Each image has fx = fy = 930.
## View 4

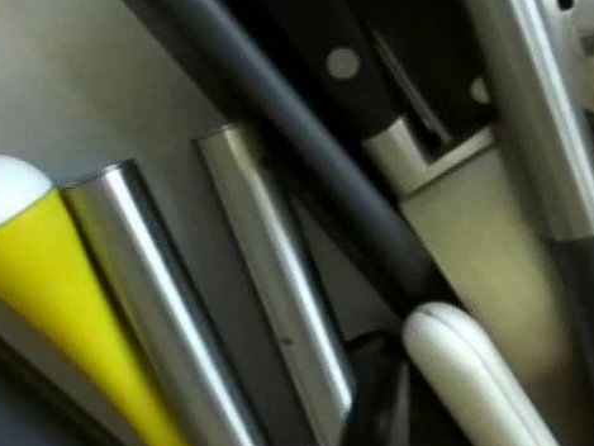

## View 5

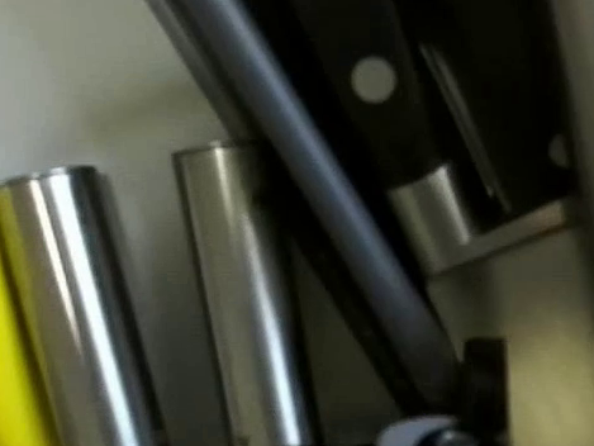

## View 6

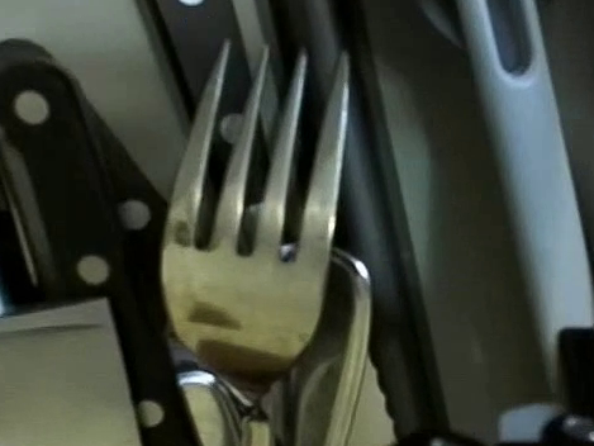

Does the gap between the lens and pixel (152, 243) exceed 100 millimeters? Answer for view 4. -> yes
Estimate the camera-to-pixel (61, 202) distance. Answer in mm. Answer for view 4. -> 237 millimeters
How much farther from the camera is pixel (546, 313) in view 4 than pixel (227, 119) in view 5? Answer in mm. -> 59 millimeters
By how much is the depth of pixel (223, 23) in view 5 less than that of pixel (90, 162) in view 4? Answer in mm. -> 89 millimeters
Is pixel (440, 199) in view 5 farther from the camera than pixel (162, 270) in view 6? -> no
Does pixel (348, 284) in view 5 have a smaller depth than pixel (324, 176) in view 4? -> yes
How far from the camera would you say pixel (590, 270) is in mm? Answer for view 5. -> 165 millimeters
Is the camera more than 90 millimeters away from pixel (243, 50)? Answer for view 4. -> yes
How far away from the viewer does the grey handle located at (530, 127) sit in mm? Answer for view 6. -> 220 millimeters
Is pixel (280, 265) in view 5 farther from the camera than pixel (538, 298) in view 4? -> no
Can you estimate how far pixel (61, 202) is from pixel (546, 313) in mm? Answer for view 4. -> 127 millimeters
